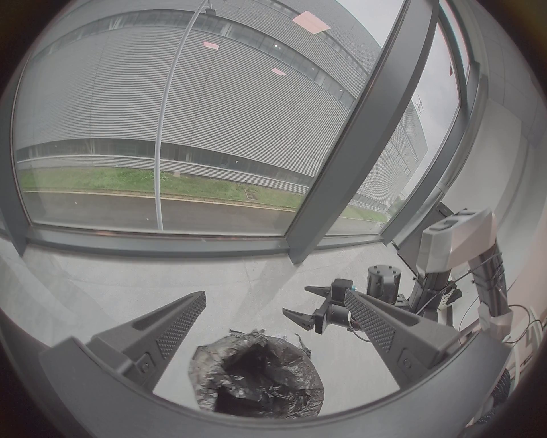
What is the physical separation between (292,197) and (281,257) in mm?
311

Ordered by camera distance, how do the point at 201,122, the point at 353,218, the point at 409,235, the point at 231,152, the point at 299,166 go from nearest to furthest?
the point at 201,122 → the point at 231,152 → the point at 299,166 → the point at 353,218 → the point at 409,235

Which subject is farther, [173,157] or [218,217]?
[218,217]

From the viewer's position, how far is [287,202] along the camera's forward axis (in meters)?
0.68

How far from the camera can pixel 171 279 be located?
1.480ft

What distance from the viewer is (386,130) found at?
38.3 cm

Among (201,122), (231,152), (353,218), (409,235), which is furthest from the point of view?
(409,235)

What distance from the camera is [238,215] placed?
2.050 feet

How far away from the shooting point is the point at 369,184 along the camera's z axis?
0.83 meters

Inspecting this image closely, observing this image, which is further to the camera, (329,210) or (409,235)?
(409,235)

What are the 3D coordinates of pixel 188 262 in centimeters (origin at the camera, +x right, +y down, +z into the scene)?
(-34.2, 16.9, 53.0)

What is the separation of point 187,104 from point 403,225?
6.646 ft

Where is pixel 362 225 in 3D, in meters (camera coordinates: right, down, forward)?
(0.784, 0.044, 1.183)

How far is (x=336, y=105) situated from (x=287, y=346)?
2.430ft

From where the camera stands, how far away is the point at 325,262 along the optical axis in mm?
869

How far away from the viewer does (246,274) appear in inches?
23.86

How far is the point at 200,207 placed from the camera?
0.53m

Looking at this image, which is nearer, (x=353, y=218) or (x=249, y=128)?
(x=249, y=128)

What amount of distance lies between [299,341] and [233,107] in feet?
2.67

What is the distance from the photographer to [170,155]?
37.1 centimetres

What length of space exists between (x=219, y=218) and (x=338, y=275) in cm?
73.8

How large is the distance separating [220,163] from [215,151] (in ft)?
0.14

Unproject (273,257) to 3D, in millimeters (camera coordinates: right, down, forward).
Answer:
(0, 188, 736)
